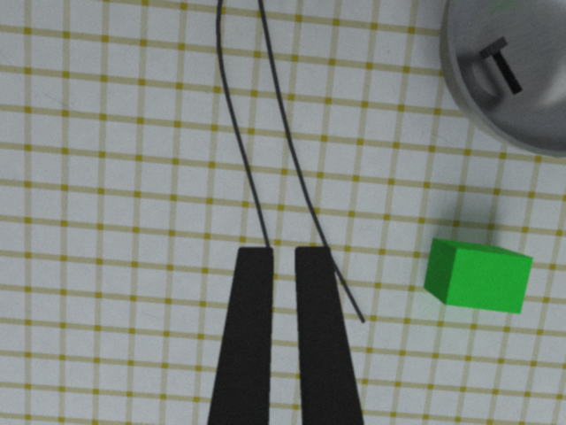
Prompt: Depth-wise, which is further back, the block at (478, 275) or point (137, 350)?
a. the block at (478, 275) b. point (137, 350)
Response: b. point (137, 350)

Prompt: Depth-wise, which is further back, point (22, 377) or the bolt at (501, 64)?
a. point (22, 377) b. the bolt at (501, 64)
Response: a. point (22, 377)

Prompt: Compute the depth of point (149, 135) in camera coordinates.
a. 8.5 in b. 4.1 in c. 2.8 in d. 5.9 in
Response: a. 8.5 in

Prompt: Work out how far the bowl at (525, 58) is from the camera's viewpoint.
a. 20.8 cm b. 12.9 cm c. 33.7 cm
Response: a. 20.8 cm

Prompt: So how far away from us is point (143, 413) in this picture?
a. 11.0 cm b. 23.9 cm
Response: b. 23.9 cm

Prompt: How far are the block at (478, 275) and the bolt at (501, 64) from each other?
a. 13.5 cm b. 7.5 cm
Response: a. 13.5 cm

